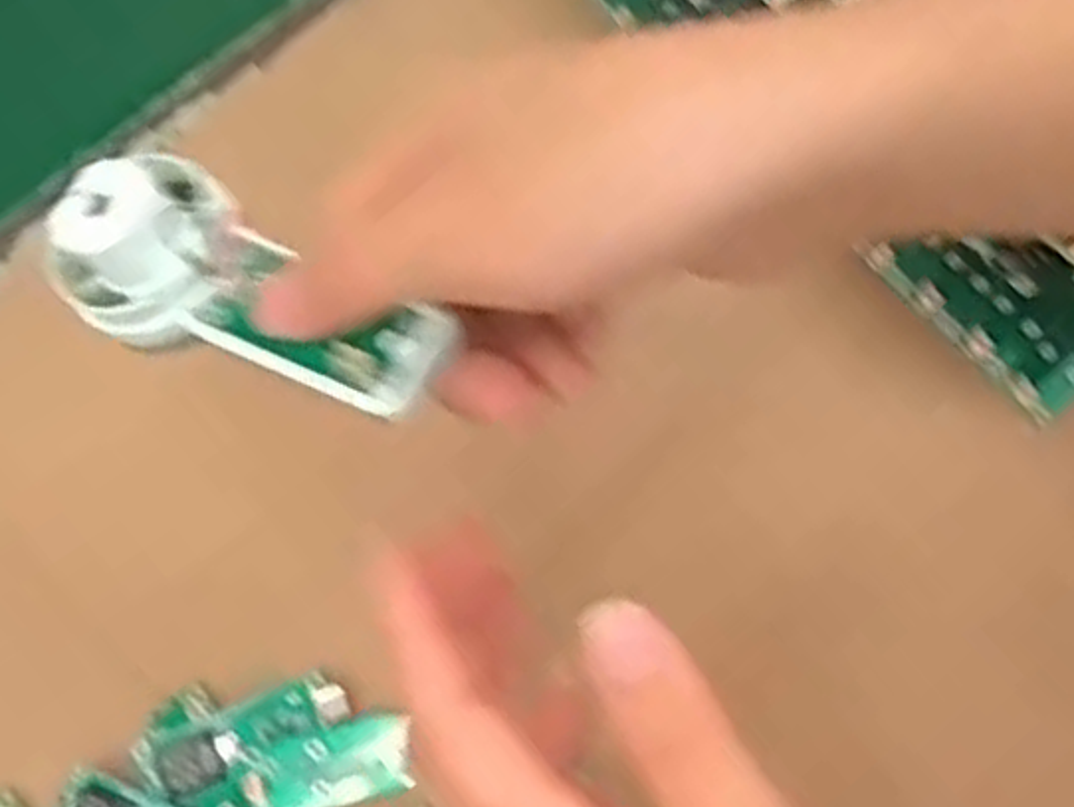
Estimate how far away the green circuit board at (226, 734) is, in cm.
33.1
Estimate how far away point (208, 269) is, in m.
0.26
